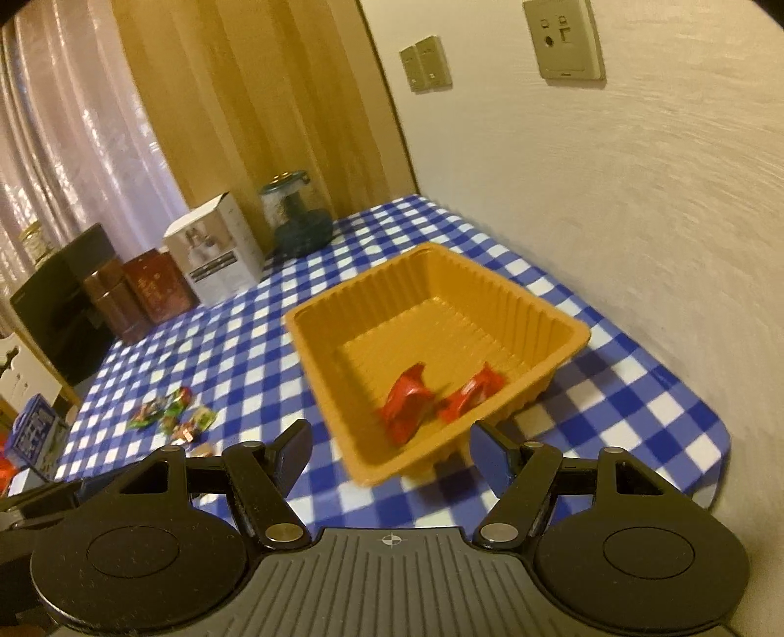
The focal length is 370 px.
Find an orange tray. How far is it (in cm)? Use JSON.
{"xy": [431, 306], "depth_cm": 45.8}
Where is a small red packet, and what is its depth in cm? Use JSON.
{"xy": [409, 399], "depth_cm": 30.2}
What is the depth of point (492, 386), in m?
0.293
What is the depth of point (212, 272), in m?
0.641
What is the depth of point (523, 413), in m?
0.297
